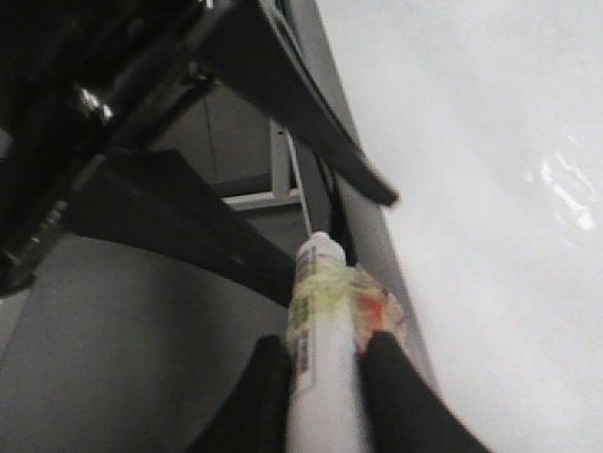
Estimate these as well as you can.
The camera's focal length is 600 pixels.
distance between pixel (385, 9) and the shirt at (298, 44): Shirt not visible
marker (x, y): (322, 409)
